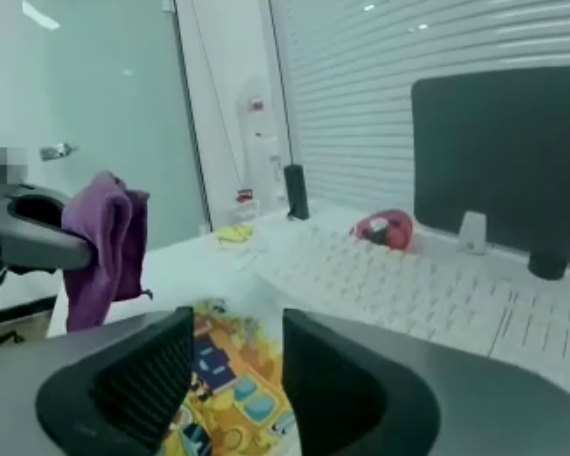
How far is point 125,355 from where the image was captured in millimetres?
64

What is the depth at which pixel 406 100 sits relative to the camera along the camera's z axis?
0.432 metres

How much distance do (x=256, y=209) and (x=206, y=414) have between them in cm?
175.4

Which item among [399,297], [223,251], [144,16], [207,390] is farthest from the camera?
[144,16]

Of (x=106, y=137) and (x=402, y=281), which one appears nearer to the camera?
(x=402, y=281)

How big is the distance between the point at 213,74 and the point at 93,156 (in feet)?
3.213

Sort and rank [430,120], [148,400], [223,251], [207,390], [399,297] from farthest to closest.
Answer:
1. [223,251]
2. [430,120]
3. [399,297]
4. [207,390]
5. [148,400]

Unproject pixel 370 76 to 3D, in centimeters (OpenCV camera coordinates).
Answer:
(17.9, -28.8, 46.5)

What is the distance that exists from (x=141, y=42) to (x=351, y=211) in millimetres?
1468

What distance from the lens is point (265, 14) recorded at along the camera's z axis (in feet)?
1.910

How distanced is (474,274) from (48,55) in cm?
182.9

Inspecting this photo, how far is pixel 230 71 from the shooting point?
5.357 feet

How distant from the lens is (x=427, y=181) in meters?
0.416

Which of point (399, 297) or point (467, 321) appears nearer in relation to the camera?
point (467, 321)

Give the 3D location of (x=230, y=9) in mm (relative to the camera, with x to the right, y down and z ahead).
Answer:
(-312, -1434, 1359)

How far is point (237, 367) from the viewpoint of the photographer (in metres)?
0.247

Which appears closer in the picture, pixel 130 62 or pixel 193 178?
pixel 130 62

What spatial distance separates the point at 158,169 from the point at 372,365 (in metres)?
1.605

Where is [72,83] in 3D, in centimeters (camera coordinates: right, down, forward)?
(-113.1, -75.3, 99.9)

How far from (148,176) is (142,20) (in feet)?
3.098

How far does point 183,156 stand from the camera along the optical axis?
1.485 metres

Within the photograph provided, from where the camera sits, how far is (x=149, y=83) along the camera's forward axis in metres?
1.229

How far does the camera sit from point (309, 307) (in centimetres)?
29.9
